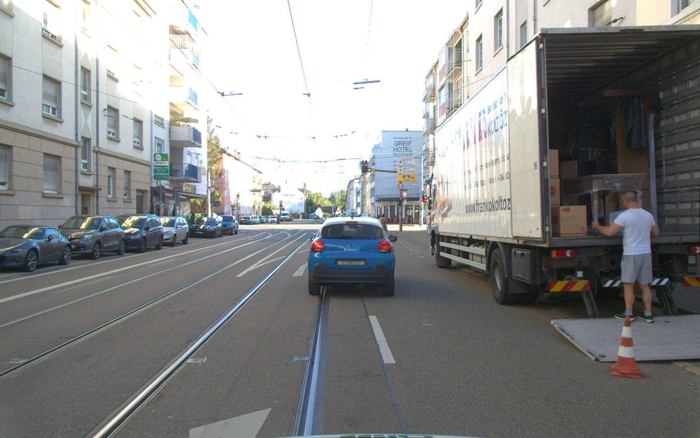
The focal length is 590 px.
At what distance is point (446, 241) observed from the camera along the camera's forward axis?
1658 cm

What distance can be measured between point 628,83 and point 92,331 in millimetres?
9921

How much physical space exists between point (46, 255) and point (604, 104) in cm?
1572

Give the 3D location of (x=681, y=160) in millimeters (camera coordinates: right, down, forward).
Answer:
(5166, -824, 9329)

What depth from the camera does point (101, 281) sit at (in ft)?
46.6

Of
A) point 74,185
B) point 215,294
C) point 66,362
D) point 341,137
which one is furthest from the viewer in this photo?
point 341,137

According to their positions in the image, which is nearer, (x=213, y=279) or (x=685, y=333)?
(x=685, y=333)

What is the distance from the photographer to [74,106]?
2808 centimetres

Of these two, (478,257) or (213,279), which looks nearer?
(478,257)

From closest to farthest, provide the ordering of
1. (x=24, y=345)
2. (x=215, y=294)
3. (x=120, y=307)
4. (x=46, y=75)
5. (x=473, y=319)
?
(x=24, y=345) → (x=473, y=319) → (x=120, y=307) → (x=215, y=294) → (x=46, y=75)

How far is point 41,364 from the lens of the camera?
6.29m

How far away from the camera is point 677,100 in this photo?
932cm

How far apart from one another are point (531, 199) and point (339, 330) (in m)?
3.31

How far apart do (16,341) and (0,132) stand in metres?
17.5

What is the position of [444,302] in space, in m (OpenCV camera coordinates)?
(1.65, 1.54, 10.96)

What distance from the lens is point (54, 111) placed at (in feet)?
87.6

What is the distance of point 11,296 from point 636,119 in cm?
1208

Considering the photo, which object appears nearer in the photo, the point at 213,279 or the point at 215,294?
the point at 215,294

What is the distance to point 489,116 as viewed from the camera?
36.6 feet

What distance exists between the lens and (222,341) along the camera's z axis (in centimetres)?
732

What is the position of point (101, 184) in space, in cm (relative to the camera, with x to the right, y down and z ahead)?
(-1352, -158, 3131)

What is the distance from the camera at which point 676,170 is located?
943 centimetres

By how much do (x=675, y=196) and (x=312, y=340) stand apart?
6298mm
